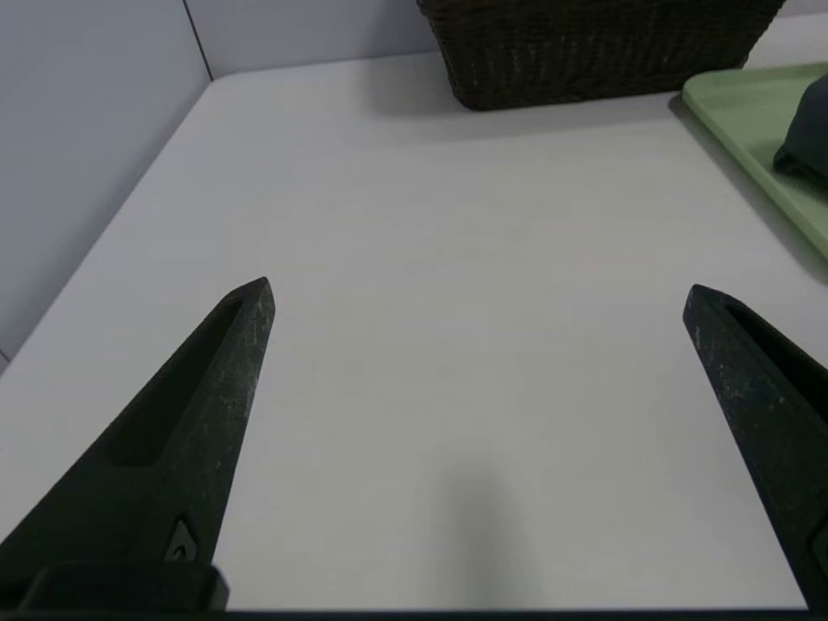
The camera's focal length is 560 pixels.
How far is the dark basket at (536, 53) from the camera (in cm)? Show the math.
Real span ~ 23.8 cm
Edges: (442, 55), (747, 55)
Span in pixels = 747 - 442 = 305 px
Depth = focal length * real span / span in pixels = 560 * 23.8 / 305 = 43.7 cm
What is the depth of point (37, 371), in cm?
28.3
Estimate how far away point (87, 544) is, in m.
0.063
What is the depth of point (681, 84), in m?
0.447
